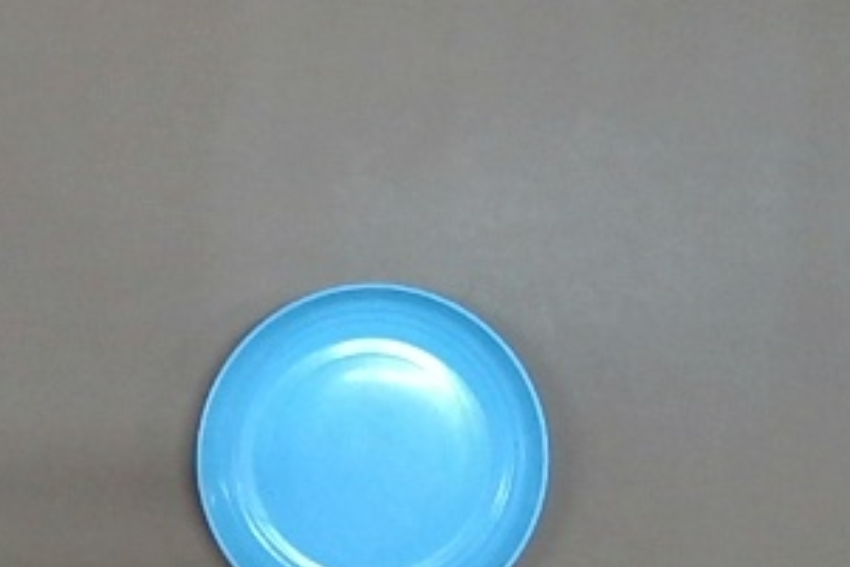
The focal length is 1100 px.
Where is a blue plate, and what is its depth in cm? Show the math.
Location: (374, 424)
Endpoints: (199, 459), (546, 459)
Span in pixels = 546 - 199 = 347 px
Physical span ≈ 19.6 cm
Distance from the camera = focal length · physical span / span in pixels = 1100 · 19.6 / 347 = 62.1 cm
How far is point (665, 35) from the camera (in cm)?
63.6
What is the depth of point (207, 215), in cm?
63.4
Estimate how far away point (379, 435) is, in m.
0.632
